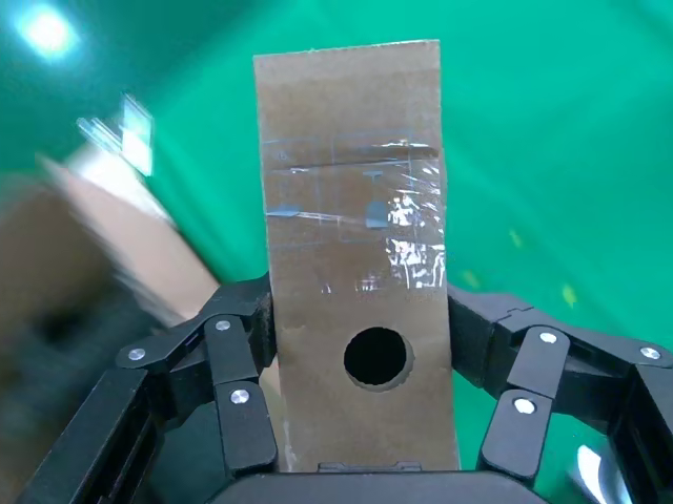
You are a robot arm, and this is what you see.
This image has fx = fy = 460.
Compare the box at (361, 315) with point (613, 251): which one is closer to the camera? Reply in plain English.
Going with the box at (361, 315).
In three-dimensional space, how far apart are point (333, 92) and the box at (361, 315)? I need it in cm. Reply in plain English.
They're about 6.6 cm apart.
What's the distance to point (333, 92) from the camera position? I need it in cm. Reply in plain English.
Around 13.2 cm.
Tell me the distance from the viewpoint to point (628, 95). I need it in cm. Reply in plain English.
Approximately 47.0 cm.
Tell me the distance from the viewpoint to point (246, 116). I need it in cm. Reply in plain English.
It's roughly 45.3 cm from the lens.
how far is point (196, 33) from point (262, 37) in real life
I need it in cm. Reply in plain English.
They're about 6.6 cm apart.
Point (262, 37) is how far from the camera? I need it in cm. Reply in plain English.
About 45.1 cm.
